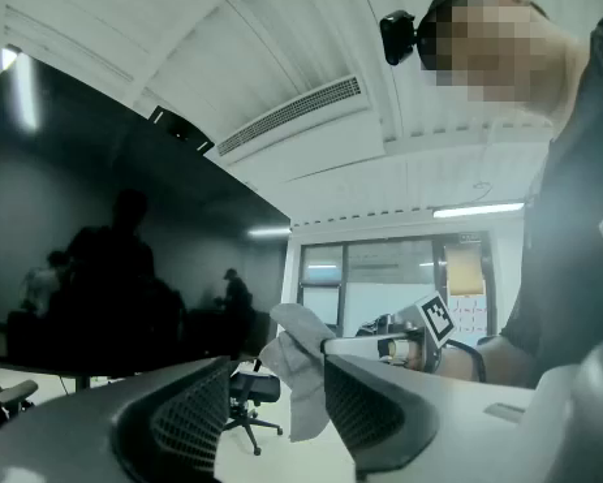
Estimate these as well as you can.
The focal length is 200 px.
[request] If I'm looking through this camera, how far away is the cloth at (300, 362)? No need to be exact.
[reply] about 9 inches
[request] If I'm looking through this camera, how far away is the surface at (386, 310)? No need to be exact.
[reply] about 123 inches
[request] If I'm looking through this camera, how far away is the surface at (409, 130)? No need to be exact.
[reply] about 66 inches
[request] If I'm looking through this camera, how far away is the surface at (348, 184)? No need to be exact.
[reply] about 103 inches
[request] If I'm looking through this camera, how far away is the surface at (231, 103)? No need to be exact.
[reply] about 63 inches
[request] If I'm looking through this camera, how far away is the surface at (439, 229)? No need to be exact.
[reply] about 120 inches
